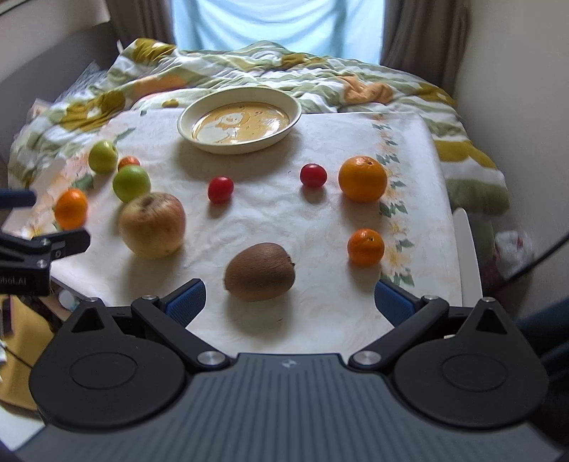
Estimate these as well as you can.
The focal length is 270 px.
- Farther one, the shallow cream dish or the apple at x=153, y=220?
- the shallow cream dish
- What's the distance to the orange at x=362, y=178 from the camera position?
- approximately 0.280 m
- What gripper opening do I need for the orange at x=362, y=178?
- approximately 0.056 m
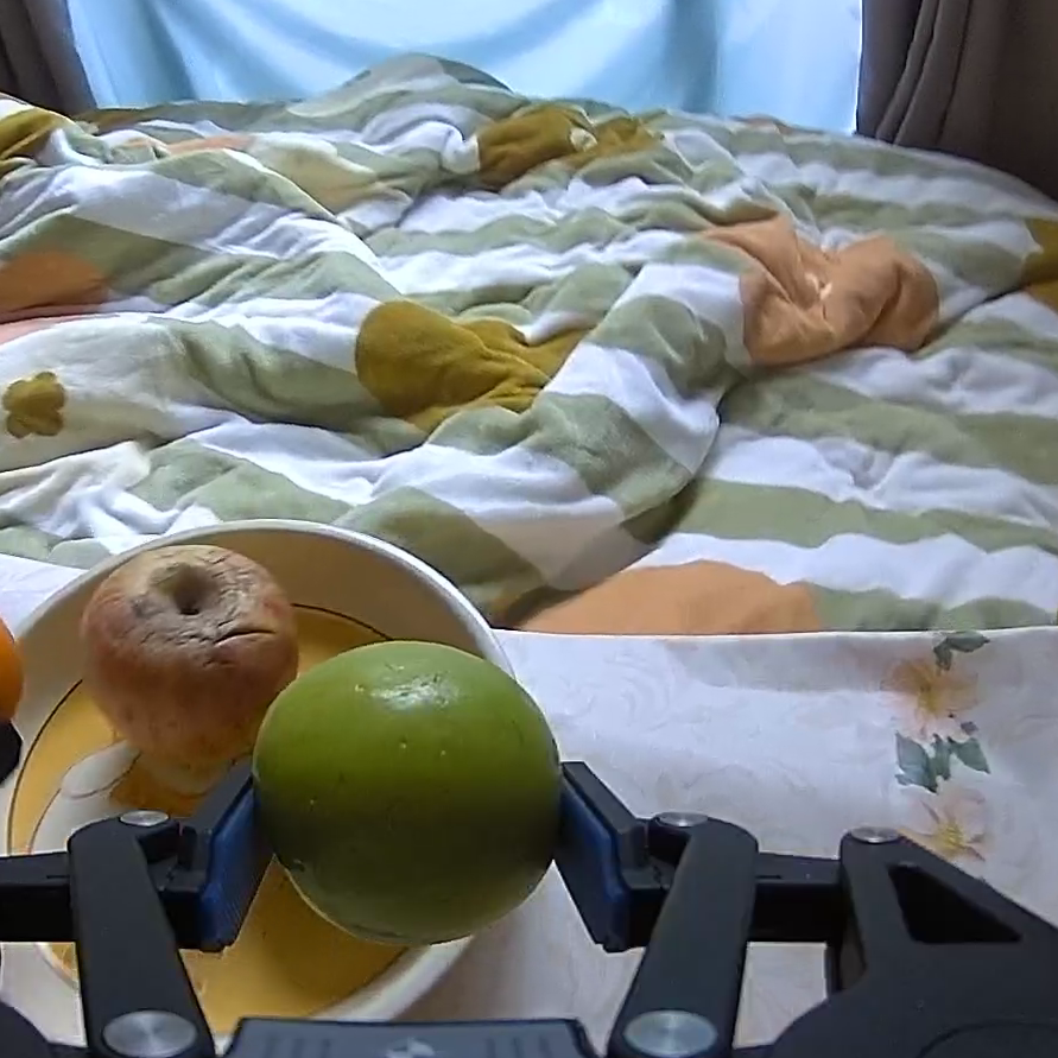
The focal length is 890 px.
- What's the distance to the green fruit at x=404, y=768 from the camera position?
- approximately 0.112 m
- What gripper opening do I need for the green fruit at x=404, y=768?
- approximately 0.042 m
